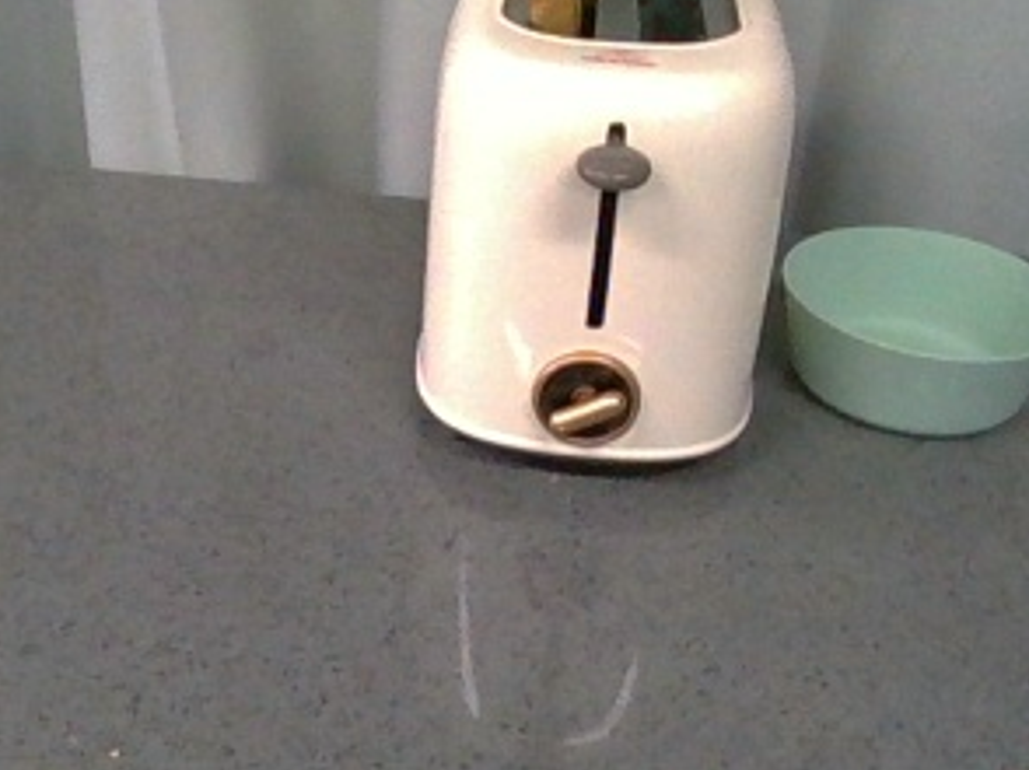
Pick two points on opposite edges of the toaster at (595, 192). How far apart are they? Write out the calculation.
Actual span ≈ 12.5 cm
Endpoints: (431, 178), (783, 209)
Apparent span = sqrt((783 - 431)^2 + (209 - 178)^2) = 353 px
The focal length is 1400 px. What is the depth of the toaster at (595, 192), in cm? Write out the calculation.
Distance from the camera = focal length * actual span / apparent span = 1400 * 12.5 / 353 = 49.6 cm
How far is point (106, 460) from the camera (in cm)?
55.8
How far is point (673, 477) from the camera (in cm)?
55.0
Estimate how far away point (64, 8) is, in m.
0.761
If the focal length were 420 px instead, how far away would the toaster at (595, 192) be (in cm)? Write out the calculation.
Distance from the camera = focal length * actual span / apparent span = 420 * 12.5 / 353 = 14.9 cm
